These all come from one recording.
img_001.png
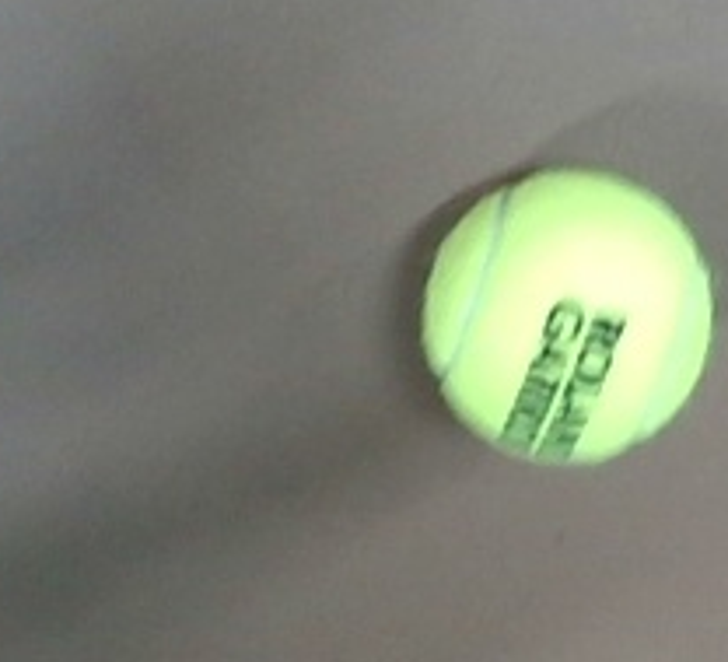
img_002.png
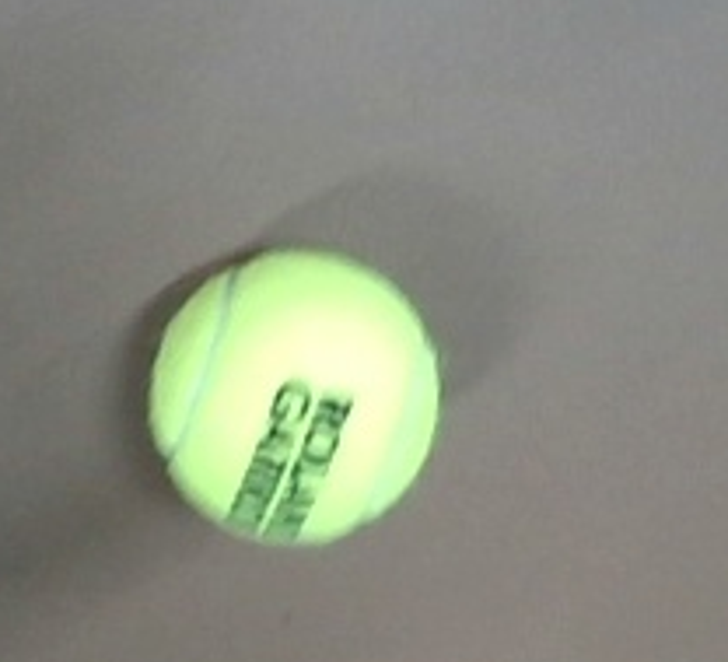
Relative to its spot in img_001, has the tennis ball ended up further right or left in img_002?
Left.
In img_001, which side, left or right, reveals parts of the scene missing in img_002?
Left.
